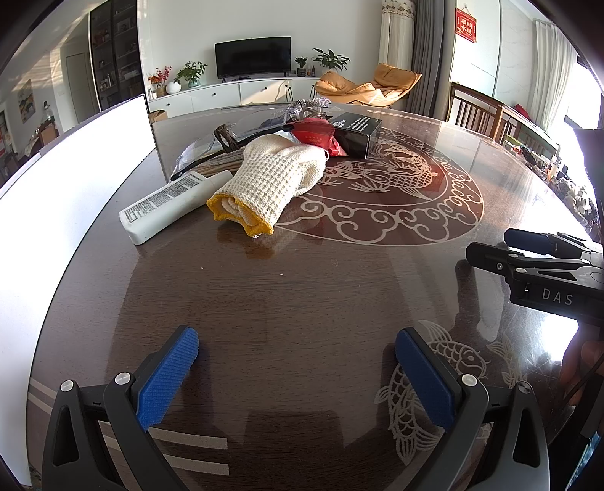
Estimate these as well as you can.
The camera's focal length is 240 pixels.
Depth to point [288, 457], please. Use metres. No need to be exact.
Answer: approx. 0.07 m
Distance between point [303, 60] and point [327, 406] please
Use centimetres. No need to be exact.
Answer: approx. 306 cm
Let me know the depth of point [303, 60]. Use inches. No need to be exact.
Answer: approx. 84 in
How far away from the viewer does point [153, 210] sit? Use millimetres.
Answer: approx. 159 mm
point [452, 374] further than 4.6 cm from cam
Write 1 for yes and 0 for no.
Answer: 1
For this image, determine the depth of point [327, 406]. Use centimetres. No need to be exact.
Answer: approx. 9 cm
